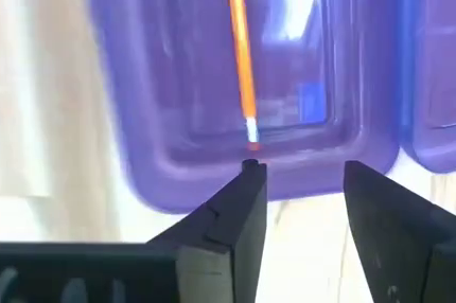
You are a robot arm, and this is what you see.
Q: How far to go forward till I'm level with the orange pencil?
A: About 9.4 centimetres.
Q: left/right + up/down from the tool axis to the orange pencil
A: Left: 2.8 centimetres; up: 1.1 centimetres.
